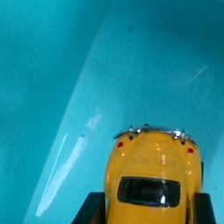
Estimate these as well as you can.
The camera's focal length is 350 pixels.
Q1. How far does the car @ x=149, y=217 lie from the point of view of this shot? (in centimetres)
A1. 14.1 centimetres

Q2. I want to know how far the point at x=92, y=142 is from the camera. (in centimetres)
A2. 21.8 centimetres

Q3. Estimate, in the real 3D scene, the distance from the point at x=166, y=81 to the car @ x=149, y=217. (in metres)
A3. 0.084 metres

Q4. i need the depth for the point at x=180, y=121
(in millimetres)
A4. 197 millimetres

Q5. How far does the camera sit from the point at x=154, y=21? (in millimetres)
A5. 199 millimetres

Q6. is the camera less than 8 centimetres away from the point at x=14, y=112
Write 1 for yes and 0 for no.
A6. 0

